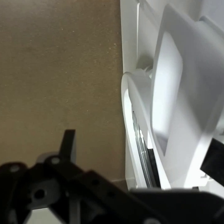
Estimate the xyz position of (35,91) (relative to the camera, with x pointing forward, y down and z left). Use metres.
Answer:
(1.117, -0.105, 0.381)

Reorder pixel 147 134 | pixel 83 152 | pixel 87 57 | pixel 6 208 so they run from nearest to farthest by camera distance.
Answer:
pixel 6 208, pixel 147 134, pixel 87 57, pixel 83 152

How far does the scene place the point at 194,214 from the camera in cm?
8.6

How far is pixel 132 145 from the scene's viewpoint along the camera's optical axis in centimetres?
86.0

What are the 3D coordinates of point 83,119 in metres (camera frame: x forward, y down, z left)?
(1.308, 0.042, 0.167)

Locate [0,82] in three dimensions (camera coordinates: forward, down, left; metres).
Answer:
(1.048, -0.142, 0.532)

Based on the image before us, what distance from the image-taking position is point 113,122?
4.495 feet

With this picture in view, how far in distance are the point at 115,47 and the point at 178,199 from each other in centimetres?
99.6

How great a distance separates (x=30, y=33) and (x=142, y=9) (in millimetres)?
530

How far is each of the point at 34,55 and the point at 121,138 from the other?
0.77 m

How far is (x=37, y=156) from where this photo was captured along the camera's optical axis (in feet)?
4.80

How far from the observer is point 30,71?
1039 mm

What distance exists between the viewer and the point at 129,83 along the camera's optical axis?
546 millimetres

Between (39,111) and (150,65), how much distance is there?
78.8cm

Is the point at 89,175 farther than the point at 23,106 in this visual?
No

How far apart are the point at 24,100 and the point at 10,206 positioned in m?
1.14

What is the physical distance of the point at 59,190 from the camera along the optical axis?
11.1cm

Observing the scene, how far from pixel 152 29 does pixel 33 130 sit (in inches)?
38.93

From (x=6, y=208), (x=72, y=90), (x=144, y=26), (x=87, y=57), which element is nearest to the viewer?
(x=6, y=208)

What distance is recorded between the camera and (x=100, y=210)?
0.08 m

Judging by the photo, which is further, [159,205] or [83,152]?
[83,152]

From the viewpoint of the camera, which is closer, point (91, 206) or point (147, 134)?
point (91, 206)

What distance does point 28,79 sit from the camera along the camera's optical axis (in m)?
1.06
